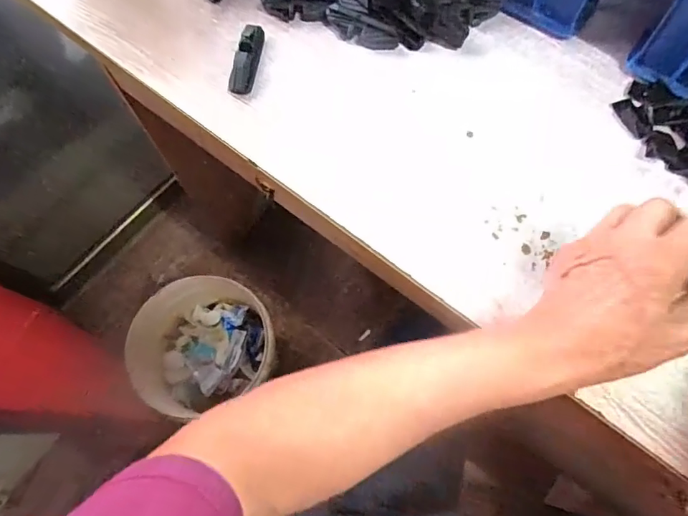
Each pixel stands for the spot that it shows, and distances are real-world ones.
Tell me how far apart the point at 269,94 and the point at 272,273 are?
75.4 centimetres

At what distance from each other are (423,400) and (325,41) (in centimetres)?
34.0

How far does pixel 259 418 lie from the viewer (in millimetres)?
299

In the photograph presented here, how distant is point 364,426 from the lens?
0.302 m

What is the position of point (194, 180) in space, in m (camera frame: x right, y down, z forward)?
(-0.349, -0.182, 1.122)

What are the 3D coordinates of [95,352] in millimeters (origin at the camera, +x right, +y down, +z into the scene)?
(-672, 255, 1300)

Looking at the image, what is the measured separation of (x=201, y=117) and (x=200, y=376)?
696 mm

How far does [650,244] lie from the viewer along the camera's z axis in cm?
28.7

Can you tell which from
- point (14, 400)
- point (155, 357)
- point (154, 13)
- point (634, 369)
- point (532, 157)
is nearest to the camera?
point (634, 369)

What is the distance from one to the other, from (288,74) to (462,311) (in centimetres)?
26.8

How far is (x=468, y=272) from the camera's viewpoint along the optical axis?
1.247 feet

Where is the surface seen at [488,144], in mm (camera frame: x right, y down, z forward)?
(125, -98, 415)

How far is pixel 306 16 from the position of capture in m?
0.458

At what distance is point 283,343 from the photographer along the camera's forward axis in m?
1.129

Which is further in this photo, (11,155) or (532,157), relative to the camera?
(11,155)

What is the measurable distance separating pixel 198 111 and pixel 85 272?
37.58 inches

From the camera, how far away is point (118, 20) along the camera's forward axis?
462mm

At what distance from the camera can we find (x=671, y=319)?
0.933 feet

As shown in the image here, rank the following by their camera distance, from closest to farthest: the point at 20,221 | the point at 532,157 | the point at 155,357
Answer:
the point at 532,157, the point at 155,357, the point at 20,221

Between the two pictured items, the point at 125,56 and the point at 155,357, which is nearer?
the point at 125,56

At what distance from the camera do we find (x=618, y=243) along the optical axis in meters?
0.301

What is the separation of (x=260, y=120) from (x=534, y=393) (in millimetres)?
315

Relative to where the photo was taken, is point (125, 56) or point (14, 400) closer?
point (125, 56)
